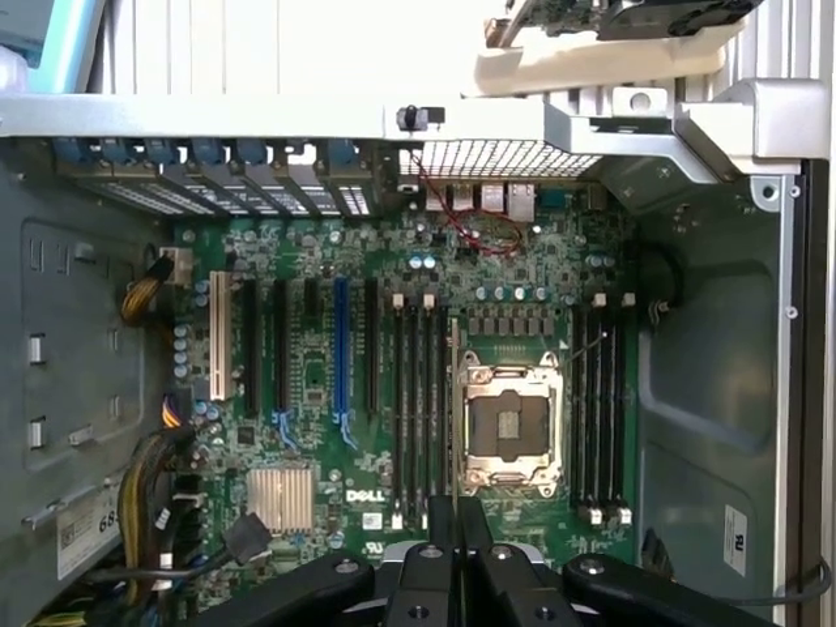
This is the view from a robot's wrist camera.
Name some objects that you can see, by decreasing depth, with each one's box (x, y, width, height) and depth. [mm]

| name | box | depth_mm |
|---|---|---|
| beige plastic part | [462, 21, 283, 76] | 362 |
| silver CPU socket | [458, 350, 105, 148] | 359 |
| green motherboard | [174, 187, 463, 420] | 356 |
| silver heatsink | [246, 468, 69, 66] | 353 |
| black cable connector | [222, 512, 50, 54] | 299 |
| black cable connector | [145, 255, 30, 28] | 296 |
| open metal computer case | [0, 0, 836, 626] | 212 |

